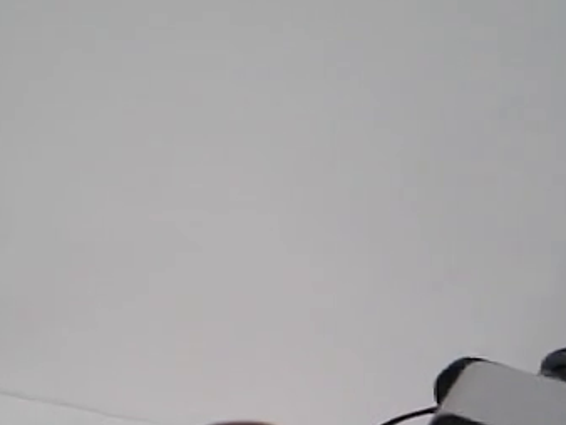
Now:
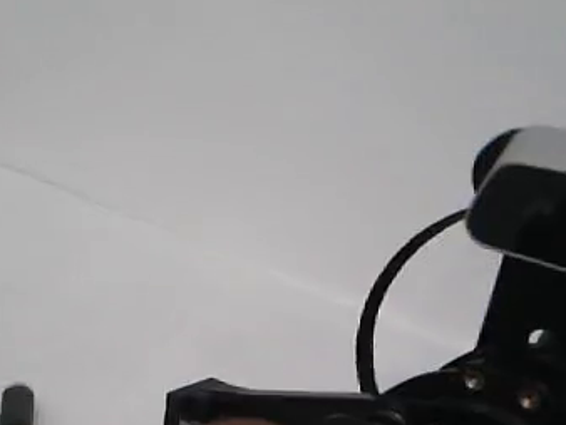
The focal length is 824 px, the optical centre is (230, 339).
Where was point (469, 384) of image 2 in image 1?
moved
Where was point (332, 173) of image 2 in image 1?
[333, 350]
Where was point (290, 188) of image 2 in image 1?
[297, 371]
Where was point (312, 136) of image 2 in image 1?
[307, 321]
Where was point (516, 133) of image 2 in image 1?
moved
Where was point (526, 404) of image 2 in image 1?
moved
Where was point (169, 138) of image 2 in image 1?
[176, 346]
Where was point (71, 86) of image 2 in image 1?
[78, 317]
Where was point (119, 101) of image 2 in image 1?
[124, 322]
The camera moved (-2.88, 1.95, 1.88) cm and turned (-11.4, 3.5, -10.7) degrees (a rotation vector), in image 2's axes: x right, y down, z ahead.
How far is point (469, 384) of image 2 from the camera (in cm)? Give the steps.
Match in image 1: it moved, so can't triangulate
Depth ≈ 19.0 cm
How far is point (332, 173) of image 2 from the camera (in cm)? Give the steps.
Match in image 1: (333, 350)
Lens distortion: small
Without the rotation = (333, 350) rotated by (11.4, -3.5, 10.7) degrees = (295, 200)
Parallax in x = 295 − 332 = -37 px
Pixels from centre = 295 − 230 = 65 px
Depth = (focal length × move right − pixels from centre × move ahead) / parallax = (824 × (-2.88) − 65 × 1.88) / (-37) = (-2373.12 − 122.2) / (-37) = -2495.32 / (-37) = 67.4 cm
